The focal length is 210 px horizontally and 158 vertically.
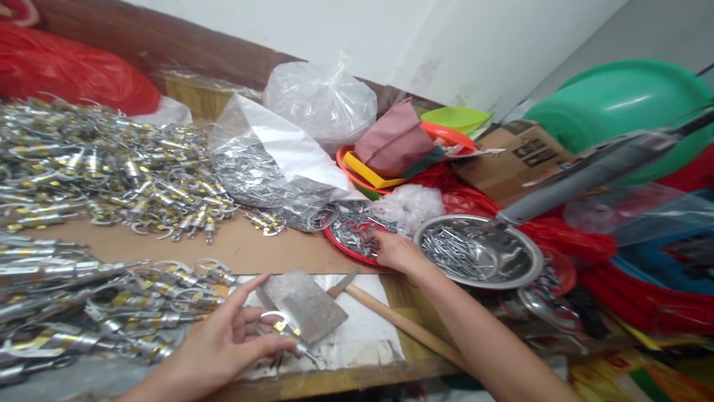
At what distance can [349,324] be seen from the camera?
283mm

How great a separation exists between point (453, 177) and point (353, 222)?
31.8 cm

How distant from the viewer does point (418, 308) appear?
35.1 centimetres

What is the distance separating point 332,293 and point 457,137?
0.49 meters

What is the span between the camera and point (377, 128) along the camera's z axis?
1.588ft

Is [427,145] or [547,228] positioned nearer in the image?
[427,145]

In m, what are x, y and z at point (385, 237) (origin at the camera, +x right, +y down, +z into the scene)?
(0.048, 0.084, 0.362)

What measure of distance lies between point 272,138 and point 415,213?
378 mm

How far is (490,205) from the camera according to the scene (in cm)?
54.6

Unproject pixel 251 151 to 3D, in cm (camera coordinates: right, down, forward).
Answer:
(-21.6, -13.5, 40.9)

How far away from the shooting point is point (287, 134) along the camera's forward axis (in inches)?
17.51

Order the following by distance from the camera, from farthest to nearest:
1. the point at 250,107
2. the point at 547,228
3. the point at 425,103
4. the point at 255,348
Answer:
the point at 425,103
the point at 547,228
the point at 250,107
the point at 255,348

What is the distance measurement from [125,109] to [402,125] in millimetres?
596

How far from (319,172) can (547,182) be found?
33.3 centimetres

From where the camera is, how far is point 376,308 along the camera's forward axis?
1.015ft

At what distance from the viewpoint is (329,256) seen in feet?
1.20

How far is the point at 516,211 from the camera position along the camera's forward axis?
305 mm

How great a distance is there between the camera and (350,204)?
0.50m

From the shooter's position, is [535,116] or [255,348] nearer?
[255,348]

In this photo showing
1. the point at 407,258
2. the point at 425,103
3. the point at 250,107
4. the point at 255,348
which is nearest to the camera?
the point at 255,348

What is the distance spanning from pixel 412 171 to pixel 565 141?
291 mm

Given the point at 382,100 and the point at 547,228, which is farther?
the point at 382,100

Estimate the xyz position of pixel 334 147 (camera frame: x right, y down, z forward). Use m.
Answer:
(-0.062, -0.189, 0.567)
